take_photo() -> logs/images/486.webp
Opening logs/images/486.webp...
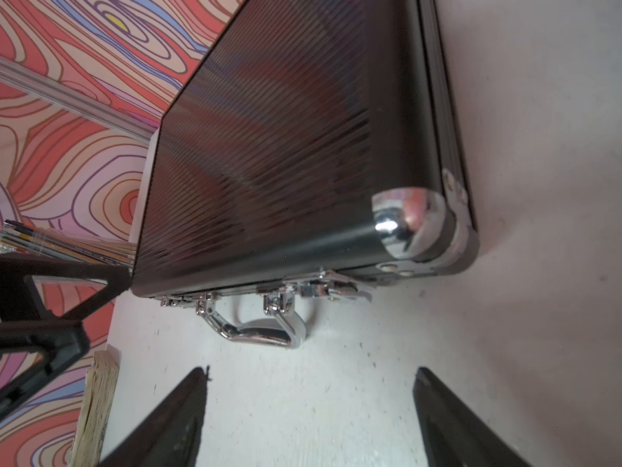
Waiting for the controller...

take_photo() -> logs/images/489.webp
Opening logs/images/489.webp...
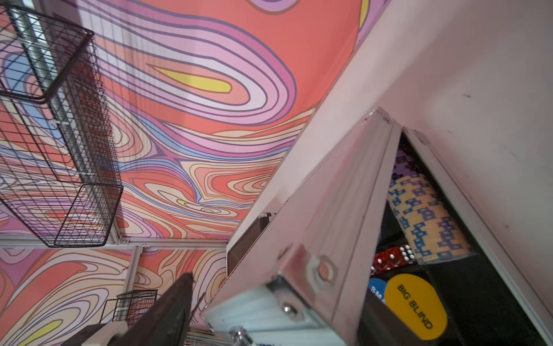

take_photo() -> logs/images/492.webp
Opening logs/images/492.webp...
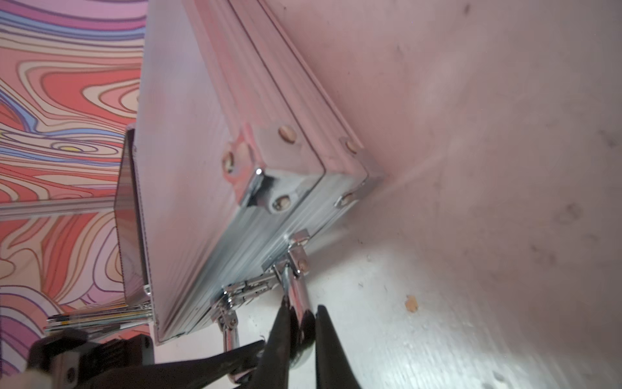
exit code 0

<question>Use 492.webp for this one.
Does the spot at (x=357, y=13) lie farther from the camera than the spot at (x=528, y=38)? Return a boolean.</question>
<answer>True</answer>
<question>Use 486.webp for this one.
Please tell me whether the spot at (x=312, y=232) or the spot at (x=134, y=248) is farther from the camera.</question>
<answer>The spot at (x=134, y=248)</answer>
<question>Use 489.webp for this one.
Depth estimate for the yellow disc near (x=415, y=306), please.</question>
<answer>Roughly 192 millimeters</answer>
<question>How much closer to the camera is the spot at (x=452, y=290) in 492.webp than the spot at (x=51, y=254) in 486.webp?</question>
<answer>329 millimeters</answer>
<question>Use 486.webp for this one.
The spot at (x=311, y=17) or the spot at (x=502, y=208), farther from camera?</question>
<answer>The spot at (x=311, y=17)</answer>
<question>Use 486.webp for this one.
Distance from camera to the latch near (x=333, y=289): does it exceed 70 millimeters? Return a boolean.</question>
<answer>True</answer>
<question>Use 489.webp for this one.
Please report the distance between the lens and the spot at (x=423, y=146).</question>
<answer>Roughly 195 millimeters</answer>
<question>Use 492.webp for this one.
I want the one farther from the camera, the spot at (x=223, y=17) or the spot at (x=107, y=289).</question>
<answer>The spot at (x=107, y=289)</answer>
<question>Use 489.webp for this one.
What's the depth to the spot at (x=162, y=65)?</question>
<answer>Roughly 351 millimeters</answer>
